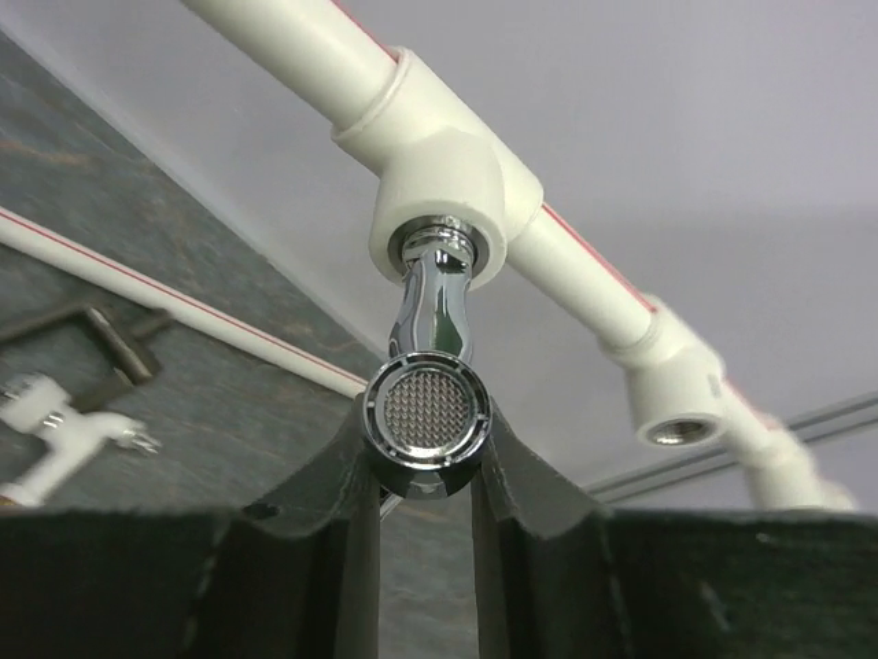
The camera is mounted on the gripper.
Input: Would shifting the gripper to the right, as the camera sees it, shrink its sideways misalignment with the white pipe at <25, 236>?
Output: no
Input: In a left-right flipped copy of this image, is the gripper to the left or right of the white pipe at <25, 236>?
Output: left
